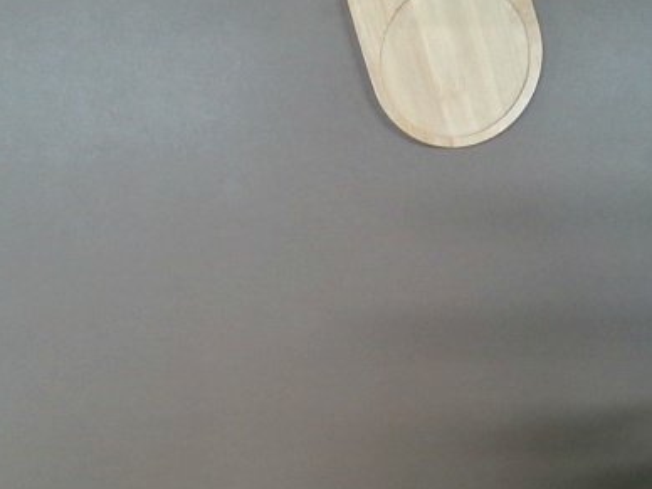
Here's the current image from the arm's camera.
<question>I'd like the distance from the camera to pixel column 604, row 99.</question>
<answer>About 0.554 m</answer>
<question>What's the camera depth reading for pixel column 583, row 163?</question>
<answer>About 0.562 m</answer>
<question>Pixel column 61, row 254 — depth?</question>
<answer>About 0.571 m</answer>
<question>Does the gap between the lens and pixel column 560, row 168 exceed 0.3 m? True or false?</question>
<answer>True</answer>
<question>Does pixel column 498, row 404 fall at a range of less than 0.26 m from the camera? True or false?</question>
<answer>False</answer>
